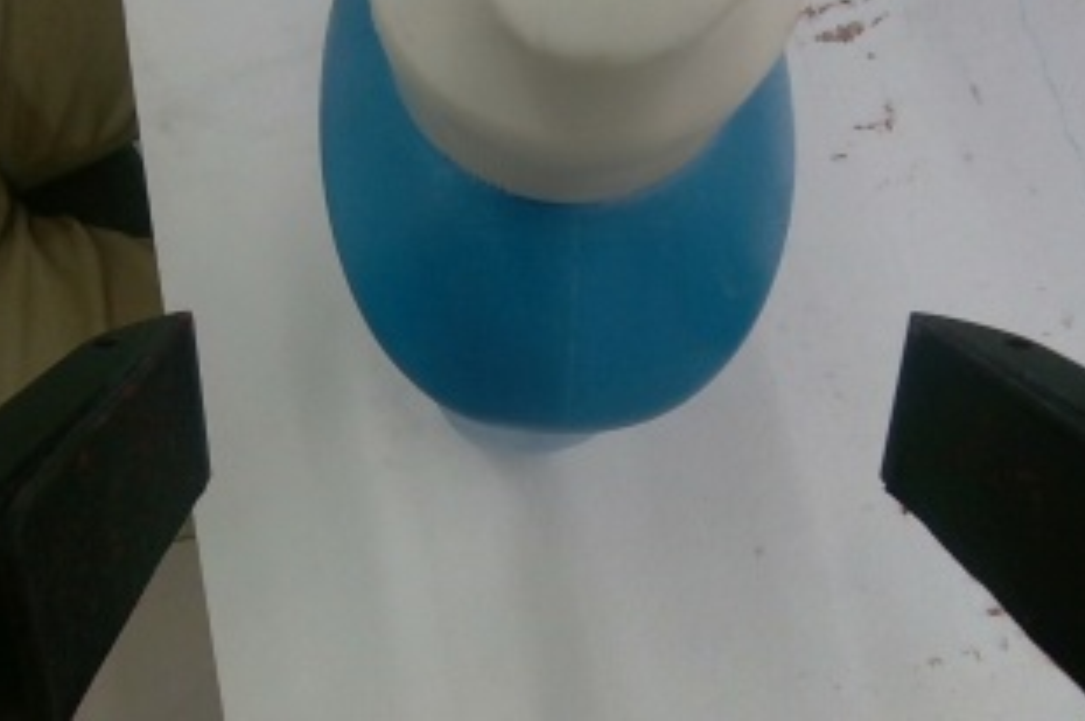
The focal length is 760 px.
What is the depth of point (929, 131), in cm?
24.9
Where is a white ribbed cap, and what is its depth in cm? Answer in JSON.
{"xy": [589, 1], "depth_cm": 4.4}
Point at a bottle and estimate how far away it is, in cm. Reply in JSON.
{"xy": [558, 110], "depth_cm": 5.0}
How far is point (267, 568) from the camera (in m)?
0.230
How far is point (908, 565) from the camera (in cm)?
22.4
